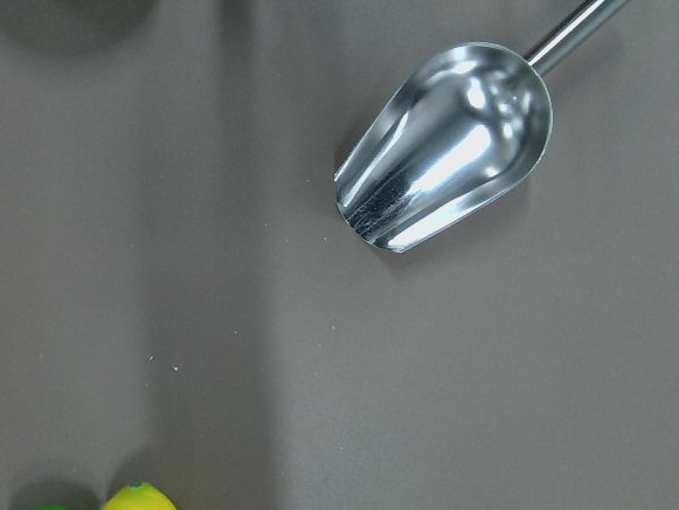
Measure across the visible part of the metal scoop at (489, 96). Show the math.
Actual span ≈ 8.9 cm
Endpoints: (444, 51), (544, 151)
Span in the image = √((544 - 444)² + (151 - 51)²) = 141 px
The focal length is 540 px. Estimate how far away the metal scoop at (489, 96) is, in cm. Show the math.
Depth = focal length × actual span / span in the image = 540 × 8.9 / 141 = 34.1 cm
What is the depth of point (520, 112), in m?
0.345
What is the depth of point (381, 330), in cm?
38.5
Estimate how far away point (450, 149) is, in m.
0.359
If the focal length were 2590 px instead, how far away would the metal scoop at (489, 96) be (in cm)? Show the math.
Depth = focal length × actual span / span in the image = 2590 × 8.9 / 141 = 163.5 cm
